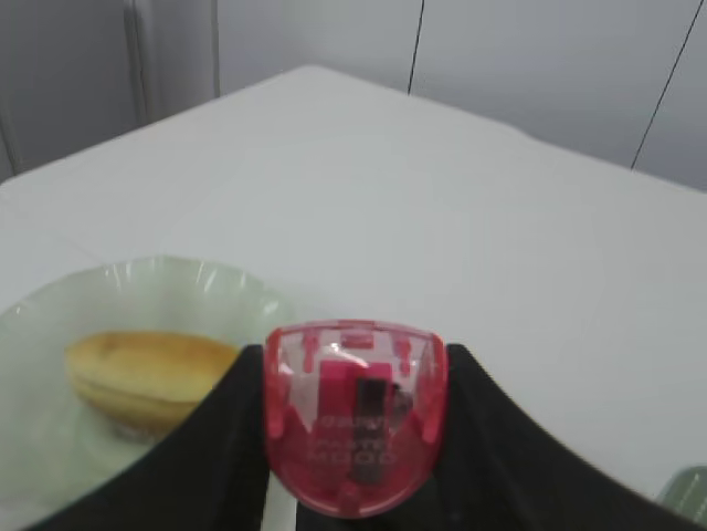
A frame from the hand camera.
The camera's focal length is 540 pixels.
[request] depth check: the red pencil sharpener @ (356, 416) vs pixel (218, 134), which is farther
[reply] pixel (218, 134)
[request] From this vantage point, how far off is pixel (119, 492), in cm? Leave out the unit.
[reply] 6.7
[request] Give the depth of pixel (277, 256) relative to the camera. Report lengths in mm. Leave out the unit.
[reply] 537
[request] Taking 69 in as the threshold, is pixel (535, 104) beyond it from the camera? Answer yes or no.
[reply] No.
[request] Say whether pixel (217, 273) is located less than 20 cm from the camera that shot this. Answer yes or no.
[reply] No.
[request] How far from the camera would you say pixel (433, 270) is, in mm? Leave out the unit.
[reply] 543
